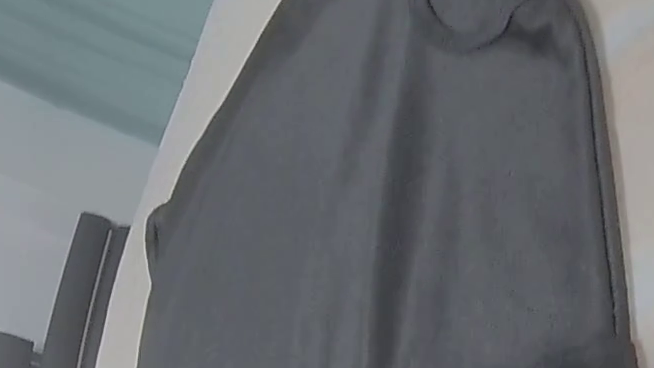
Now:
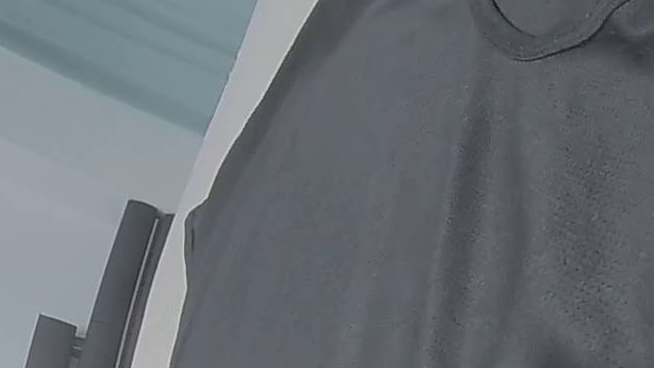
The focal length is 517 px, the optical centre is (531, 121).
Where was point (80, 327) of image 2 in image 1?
[37, 342]
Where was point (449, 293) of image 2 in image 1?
[394, 252]
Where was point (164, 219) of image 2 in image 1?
[118, 231]
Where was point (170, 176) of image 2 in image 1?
[124, 185]
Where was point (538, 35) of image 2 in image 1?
[468, 33]
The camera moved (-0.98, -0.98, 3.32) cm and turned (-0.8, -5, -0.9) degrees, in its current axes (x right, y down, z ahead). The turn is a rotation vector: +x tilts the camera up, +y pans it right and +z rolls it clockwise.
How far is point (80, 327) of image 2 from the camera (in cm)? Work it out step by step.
In image 1: (37, 342)
Lens distortion: too large to triangulate
Depth by eye ≈ 162.7 cm
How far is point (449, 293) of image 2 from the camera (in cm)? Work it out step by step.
In image 1: (394, 252)
Lens distortion: small
Corrected for the turn = (394, 252) rotated by (0.8, 5, 0.9) degrees = (440, 240)
Parallax in y = 240 − 293 = -53 px
Pixels from centre = 240 − 121 = 119 px
Depth = (focal length × move down − pixels from centre × move ahead) / parallax = (517 × (-0.98) − 119 × 3.32) / (-53) = (-506.66 − 395.08) / (-53) = -901.74 / (-53) = 17.0 cm
